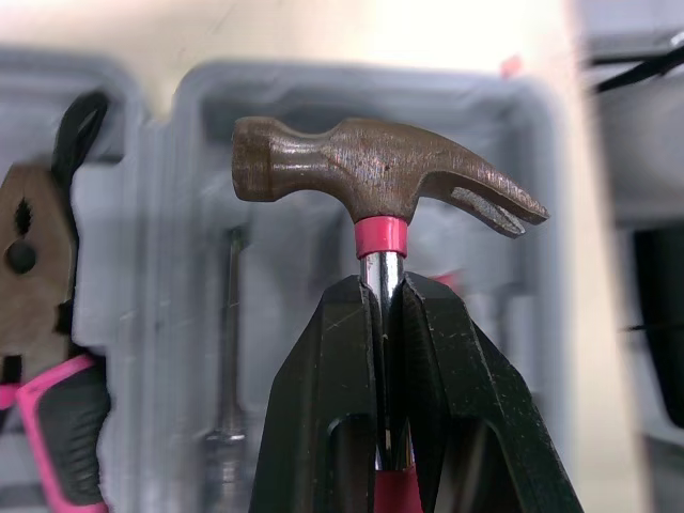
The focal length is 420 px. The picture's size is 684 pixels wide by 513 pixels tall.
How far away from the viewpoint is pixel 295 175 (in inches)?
3.78

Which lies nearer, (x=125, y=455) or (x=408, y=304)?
(x=408, y=304)

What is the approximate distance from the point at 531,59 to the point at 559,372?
11.3cm

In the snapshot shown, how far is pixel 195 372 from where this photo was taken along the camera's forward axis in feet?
0.394

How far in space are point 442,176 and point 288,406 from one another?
62 mm

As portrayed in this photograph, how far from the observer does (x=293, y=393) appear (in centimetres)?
6.3

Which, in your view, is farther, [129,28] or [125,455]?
[129,28]

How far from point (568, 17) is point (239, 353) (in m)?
0.171

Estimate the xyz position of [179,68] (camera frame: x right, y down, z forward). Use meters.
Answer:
(-0.055, -0.063, 0.138)

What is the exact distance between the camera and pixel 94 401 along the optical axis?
0.118m

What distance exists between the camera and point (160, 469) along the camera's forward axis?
117mm

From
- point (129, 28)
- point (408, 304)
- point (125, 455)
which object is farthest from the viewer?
point (129, 28)

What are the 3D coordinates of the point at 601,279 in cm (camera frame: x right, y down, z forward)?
(9.3, 0.7, 15.4)

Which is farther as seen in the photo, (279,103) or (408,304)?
(279,103)

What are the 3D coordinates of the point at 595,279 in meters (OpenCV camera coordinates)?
(0.091, 0.007, 0.153)

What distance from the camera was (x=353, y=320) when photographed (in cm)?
7.4

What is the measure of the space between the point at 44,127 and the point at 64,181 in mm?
18

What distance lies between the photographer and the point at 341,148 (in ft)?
0.314

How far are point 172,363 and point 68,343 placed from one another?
30 millimetres

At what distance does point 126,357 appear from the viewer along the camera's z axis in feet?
0.389

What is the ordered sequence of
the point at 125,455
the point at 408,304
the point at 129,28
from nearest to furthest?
1. the point at 408,304
2. the point at 125,455
3. the point at 129,28

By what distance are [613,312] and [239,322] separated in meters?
0.132

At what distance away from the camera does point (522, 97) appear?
0.435 feet
